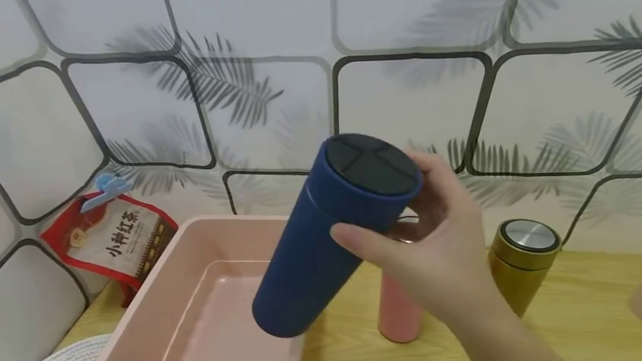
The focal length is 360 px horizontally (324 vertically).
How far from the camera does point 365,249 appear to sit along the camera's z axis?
20.5cm

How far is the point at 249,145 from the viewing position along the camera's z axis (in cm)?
55.8

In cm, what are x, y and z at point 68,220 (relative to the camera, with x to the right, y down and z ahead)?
(-34.5, 6.1, 48.6)

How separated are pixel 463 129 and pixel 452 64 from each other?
0.101 m

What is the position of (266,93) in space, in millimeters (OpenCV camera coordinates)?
(-75, -131, 508)

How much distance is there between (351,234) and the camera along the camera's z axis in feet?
0.668

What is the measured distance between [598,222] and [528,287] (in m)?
0.289

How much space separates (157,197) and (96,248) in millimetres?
163

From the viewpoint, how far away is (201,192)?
0.643 m

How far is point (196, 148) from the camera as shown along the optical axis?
1.901ft

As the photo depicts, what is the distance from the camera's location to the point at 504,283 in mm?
422

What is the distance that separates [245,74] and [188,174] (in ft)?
0.764

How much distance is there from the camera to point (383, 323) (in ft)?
1.640

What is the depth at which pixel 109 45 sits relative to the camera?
48.4cm

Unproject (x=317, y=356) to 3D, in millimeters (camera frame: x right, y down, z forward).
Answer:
(-5, 271, 481)

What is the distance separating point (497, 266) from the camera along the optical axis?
1.375 ft

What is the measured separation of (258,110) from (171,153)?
183 mm

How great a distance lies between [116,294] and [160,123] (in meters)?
0.326
